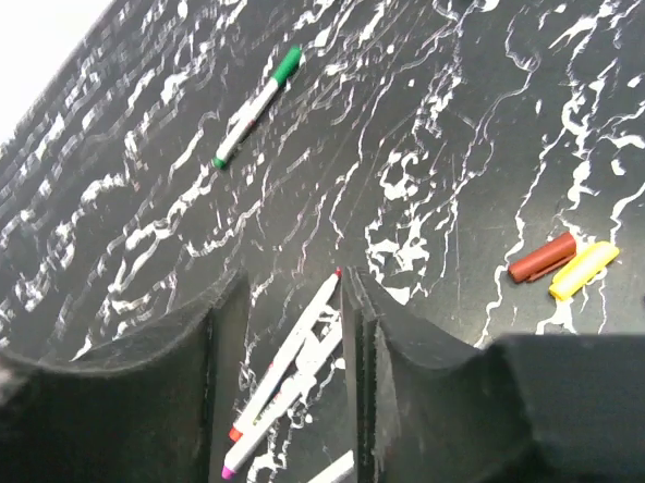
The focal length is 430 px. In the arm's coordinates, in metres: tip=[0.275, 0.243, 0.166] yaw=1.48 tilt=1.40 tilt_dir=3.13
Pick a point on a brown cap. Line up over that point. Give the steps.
Brown cap: at (558, 251)
Spot straight below the gripper: (399, 357)
Offset right in the picture ≈ 0.103 m
Offset up in the picture ≈ 0.049 m
Picture right, in the arm's axes = (cos(yaw), sin(yaw)) = (cos(1.48), sin(1.48)) = (0.091, 0.996)
Picture up, in the arm's axes = (-sin(yaw), cos(yaw)) = (-0.996, 0.091)
Move = offset right × picture right + offset up × picture up = 0.103 × (0.091, 0.996) + 0.049 × (-0.996, 0.091) = (-0.039, 0.107) m
Goal = tip + move = (0.275, 0.243) + (-0.039, 0.107) = (0.236, 0.350) m
Distance to move = √((-0.039)² + 0.107²) = 0.114 m
Lined up before the move (within 0.02 m)? 0.114 ≥ 0.02, so no
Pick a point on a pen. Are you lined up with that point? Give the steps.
Pen: at (308, 319)
Spot straight below the gripper: (399, 357)
Offset right in the picture ≈ -0.062 m
Offset up in the picture ≈ 0.031 m
Picture right, in the arm's axes = (cos(yaw), sin(yaw)) = (cos(1.48), sin(1.48)) = (0.091, 0.996)
Picture up, in the arm's axes = (-sin(yaw), cos(yaw)) = (-0.996, 0.091)
Move = offset right × picture right + offset up × picture up = -0.062 × (0.091, 0.996) + 0.031 × (-0.996, 0.091) = (-0.037, -0.059) m
Goal = tip + move = (0.275, 0.243) + (-0.037, -0.059) = (0.238, 0.184) m
Distance to move = √((-0.037)² + (-0.059)²) = 0.070 m
Lined up (within 0.02 m)? 0.070 ≥ 0.02, so no
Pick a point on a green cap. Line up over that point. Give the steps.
Green cap: at (291, 61)
Spot straight below the gripper: (399, 357)
Offset right in the picture ≈ -0.072 m
Offset up in the picture ≈ 0.285 m
Picture right, in the arm's axes = (cos(yaw), sin(yaw)) = (cos(1.48), sin(1.48)) = (0.091, 0.996)
Picture up, in the arm's axes = (-sin(yaw), cos(yaw)) = (-0.996, 0.091)
Move = offset right × picture right + offset up × picture up = -0.072 × (0.091, 0.996) + 0.285 × (-0.996, 0.091) = (-0.290, -0.046) m
Goal = tip + move = (0.275, 0.243) + (-0.290, -0.046) = (-0.015, 0.197) m
Distance to move = √((-0.290)² + (-0.046)²) = 0.294 m
Lined up before the move (within 0.02 m)? 0.294 ≥ 0.02, so no
